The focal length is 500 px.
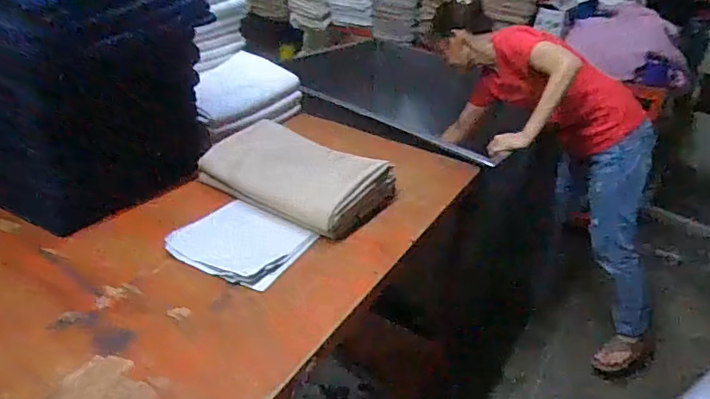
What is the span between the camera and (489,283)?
1.793 meters

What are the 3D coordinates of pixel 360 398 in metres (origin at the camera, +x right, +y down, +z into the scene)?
(0.015, 0.544, 1.368)

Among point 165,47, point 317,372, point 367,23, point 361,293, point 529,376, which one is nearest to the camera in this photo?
point 361,293

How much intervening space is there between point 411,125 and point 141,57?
1.869 meters

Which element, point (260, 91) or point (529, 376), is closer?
point (260, 91)

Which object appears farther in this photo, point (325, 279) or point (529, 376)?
point (529, 376)

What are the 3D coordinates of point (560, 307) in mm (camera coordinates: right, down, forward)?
(752, 398, 1837)

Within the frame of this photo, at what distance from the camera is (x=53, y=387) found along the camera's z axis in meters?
0.691

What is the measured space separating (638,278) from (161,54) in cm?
158.1

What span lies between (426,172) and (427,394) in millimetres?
714

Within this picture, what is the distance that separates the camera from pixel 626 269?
5.364 ft

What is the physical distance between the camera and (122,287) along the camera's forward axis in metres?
0.861

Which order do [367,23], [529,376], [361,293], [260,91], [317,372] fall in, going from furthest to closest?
[367,23], [529,376], [260,91], [317,372], [361,293]

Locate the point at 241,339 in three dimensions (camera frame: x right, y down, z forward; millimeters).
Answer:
(-183, 226, 807)

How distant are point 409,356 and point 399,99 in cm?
153.4

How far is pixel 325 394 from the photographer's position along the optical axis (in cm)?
129.5

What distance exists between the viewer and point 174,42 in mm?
1067

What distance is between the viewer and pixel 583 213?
5.866ft

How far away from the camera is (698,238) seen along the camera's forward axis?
214.9 centimetres

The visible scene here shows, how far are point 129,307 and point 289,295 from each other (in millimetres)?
264

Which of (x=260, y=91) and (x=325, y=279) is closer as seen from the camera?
(x=325, y=279)

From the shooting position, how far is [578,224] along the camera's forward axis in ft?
5.924

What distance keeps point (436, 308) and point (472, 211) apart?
1.245ft
